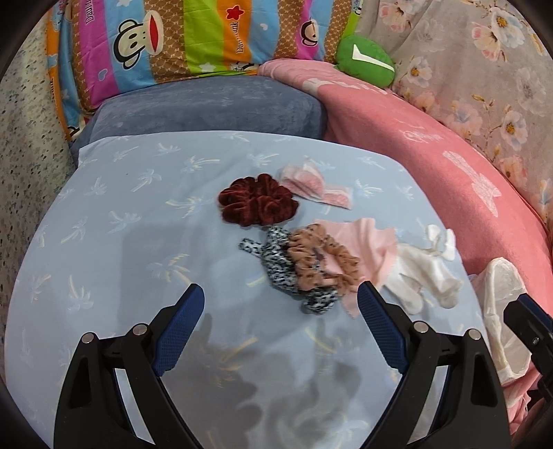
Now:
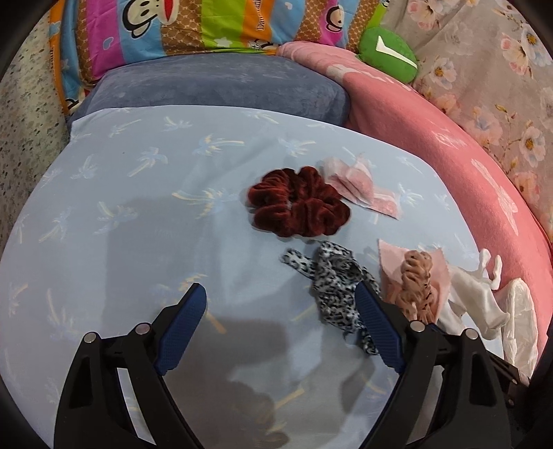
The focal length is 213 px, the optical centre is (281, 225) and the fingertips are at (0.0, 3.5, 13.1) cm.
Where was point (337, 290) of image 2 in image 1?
[279, 260]
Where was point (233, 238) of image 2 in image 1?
[207, 230]
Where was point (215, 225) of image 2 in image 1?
[195, 221]
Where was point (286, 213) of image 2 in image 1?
[242, 208]
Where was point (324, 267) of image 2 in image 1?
[270, 242]
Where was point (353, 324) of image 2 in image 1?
[296, 286]
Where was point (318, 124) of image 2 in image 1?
[284, 138]
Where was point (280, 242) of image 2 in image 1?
[242, 230]
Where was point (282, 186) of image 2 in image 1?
[243, 189]
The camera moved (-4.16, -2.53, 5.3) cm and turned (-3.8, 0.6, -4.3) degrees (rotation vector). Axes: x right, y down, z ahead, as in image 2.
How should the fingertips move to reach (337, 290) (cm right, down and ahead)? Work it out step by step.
Same point in image 1: (279, 260)
Lens distortion: small
Without the rotation = (279, 260) rotated by (3.8, -0.6, 4.3) degrees = (275, 245)
Disparity in x = 275 - 337 = -62 px
Pixels from centre = 275 - 281 = -6 px
Depth = (focal length * move right - pixels from centre * move ahead) / disparity = (213 * (-4.16) - (-6) * 5.3) / (-62) = (-886.08 - (-31.8)) / (-62) = -854.28 / (-62) = 13.8 cm
Right of the camera ≈ 3.8 cm
Down from the camera ≈ 4.5 cm
Offset = (right, down, depth) - fingertips = (3.8, 4.5, 13.8) - (0.0, 3.5, 13.1) = (3.8, 1.0, 0.7) cm
Would the fingertips close on that exact spot? maybe
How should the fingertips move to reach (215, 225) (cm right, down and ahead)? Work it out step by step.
Same point in image 1: (195, 221)
Lens distortion: small
Without the rotation = (195, 221) rotated by (3.8, -0.6, 4.3) degrees = (193, 200)
Disparity in y = 200 - 225 = -25 px
Pixels from centre = 200 - 225 = -25 px
Depth = (focal length * move down - pixels from centre * move ahead) / disparity = (213 * (-2.53) - (-25) * 5.3) / (-25) = (-538.89 - (-132.5)) / (-25) = -406.39 / (-25) = 16.3 cm
Right of the camera ≈ -5.2 cm
Down from the camera ≈ -0.1 cm
Offset = (right, down, depth) - fingertips = (-5.2, -0.1, 16.3) - (0.0, 3.5, 13.1) = (-5.2, -3.6, 3.2) cm
Would the fingertips close on that exact spot? no
